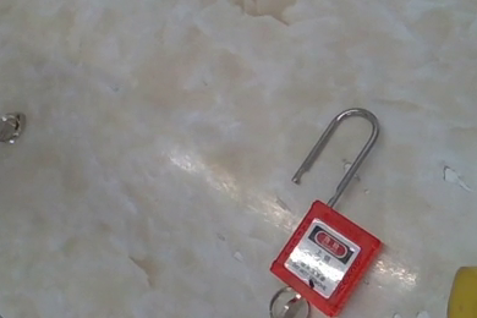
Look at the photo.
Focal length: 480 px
quick check: the red padlock at (327, 258) left or right of the tool tip Answer: right
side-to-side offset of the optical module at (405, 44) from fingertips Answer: No optical module in view, so I can't say.
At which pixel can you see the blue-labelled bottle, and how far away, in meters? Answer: I don't see any blue-labelled bottle in this image.
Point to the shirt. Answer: No shirt in view, so I can't say.
